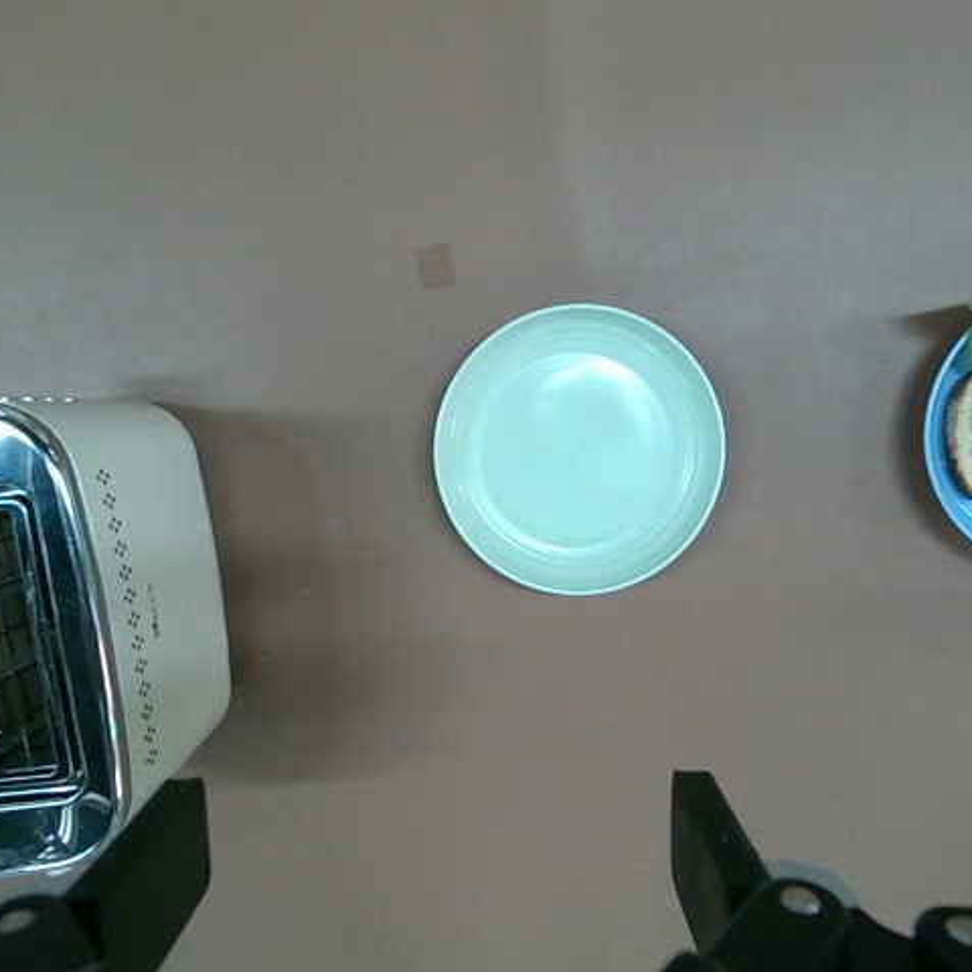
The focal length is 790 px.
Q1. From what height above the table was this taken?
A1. 0.564 m

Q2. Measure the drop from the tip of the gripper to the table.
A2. 0.409 m

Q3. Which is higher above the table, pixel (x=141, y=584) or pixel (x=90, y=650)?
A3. pixel (x=90, y=650)

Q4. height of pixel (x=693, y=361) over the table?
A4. 0.020 m

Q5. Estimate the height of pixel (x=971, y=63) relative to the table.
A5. 0.000 m

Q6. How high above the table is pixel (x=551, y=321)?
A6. 0.016 m

